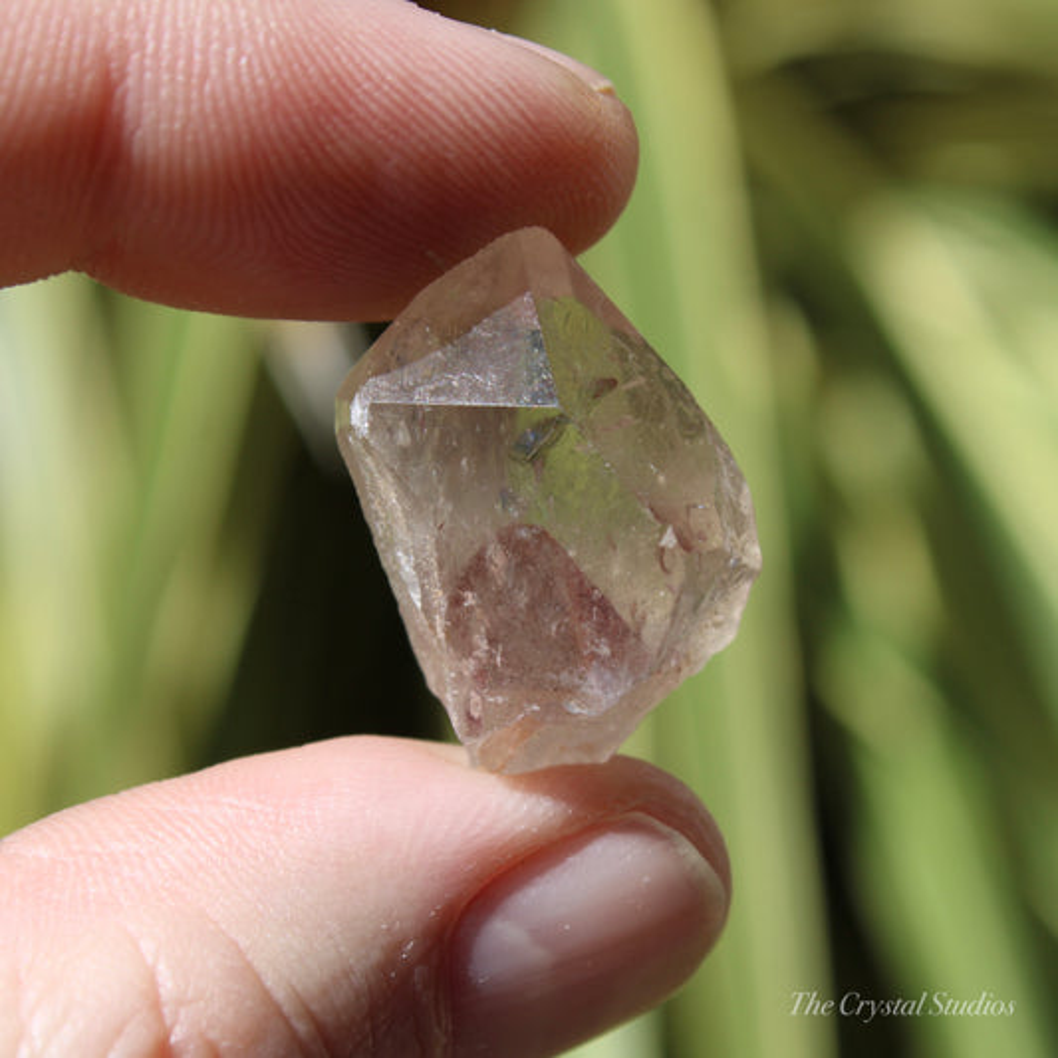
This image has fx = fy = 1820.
> How far is the spot at pixel 413,34 from the quartz crystal at pixel 544,507? No need to be exact. Tell me briefly.
The distance is about 3 cm.
> distance camera the spot at pixel 465,409
No need to be exact. Tell me briefly.
Roughly 9 cm.
> Using depth, how far is the spot at pixel 648,417 from the spot at pixel 465,409? No need to be exact. Tell me briefly.
I'd say 1 cm.
